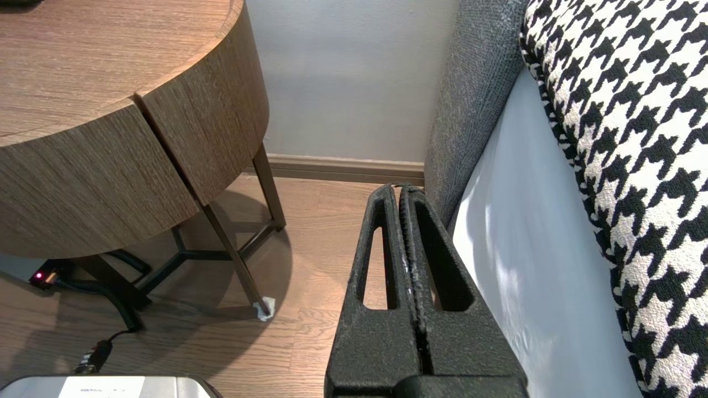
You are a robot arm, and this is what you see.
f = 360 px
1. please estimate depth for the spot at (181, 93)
approx. 0.294 m
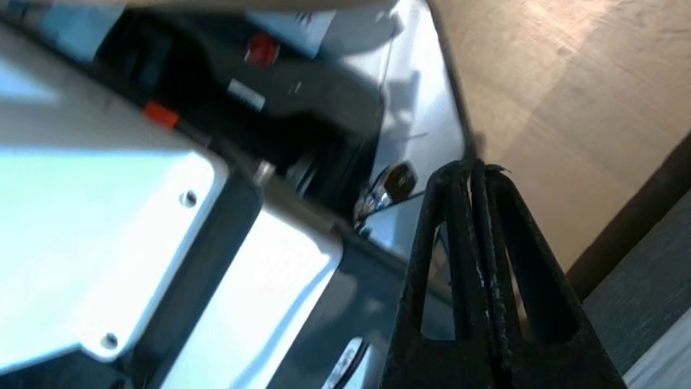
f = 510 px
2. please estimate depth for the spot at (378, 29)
approx. 0.533 m
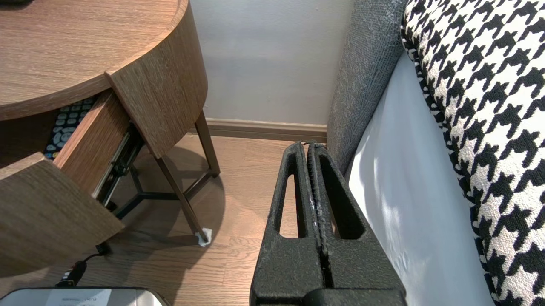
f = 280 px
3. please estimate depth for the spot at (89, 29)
approx. 0.330 m
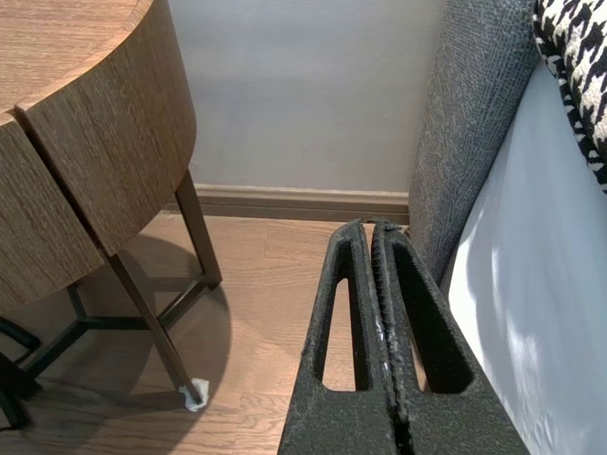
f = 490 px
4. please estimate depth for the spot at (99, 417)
approx. 0.845 m
